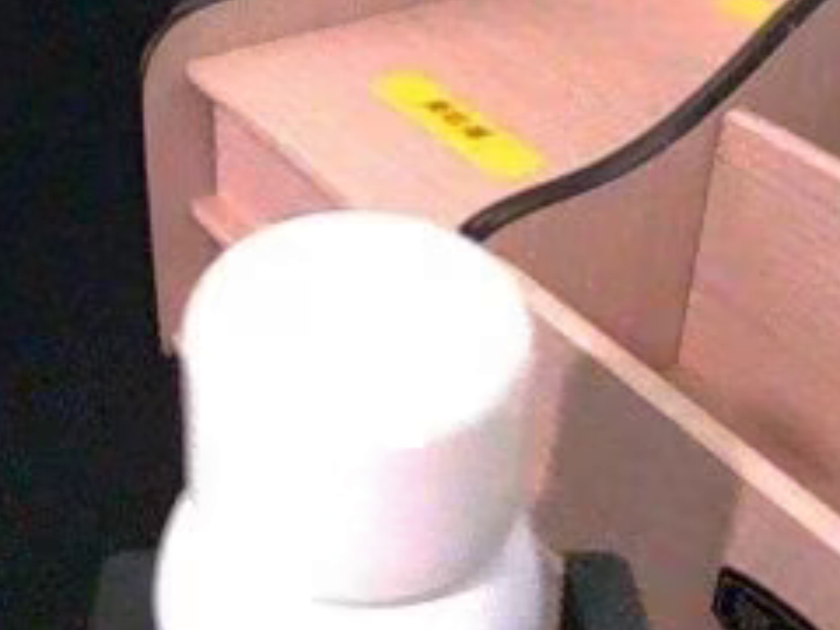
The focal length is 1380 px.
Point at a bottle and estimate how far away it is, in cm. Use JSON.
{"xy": [348, 568], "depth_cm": 12.5}
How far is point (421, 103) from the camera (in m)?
0.309
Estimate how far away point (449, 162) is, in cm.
28.6
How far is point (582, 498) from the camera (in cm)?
23.2
